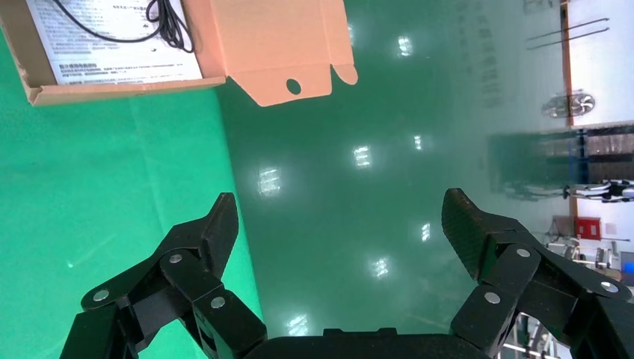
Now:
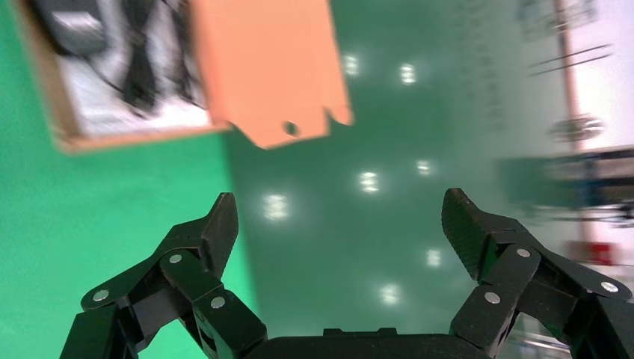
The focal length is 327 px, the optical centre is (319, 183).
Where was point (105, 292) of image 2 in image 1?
on the gripper
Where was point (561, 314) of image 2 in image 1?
on the gripper
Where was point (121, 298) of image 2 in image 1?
on the gripper
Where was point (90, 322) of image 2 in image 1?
on the gripper
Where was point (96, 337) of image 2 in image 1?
on the gripper
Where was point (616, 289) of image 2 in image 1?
on the gripper
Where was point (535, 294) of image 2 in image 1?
on the gripper
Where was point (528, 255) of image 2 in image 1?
on the gripper
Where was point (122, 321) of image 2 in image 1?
on the gripper
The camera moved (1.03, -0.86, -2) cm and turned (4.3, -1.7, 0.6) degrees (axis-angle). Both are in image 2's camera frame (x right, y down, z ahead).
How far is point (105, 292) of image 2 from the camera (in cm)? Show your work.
Same point in image 1: it moves with the camera, so can't triangulate
Depth ≈ 8.7 cm
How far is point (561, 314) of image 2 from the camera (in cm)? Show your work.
Same point in image 1: it moves with the camera, so can't triangulate
Depth ≈ 9.3 cm
